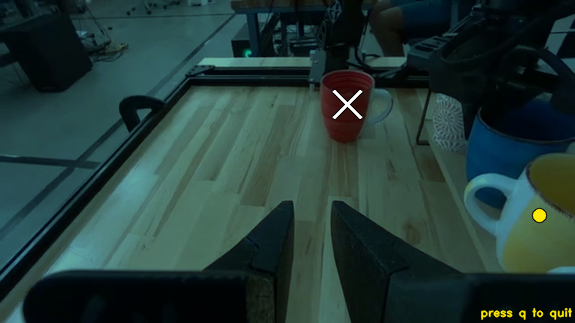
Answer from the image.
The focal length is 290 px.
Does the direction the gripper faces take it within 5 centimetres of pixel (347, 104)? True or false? false
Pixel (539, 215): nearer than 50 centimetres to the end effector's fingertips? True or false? true
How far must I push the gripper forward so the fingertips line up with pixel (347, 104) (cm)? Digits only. 36.2
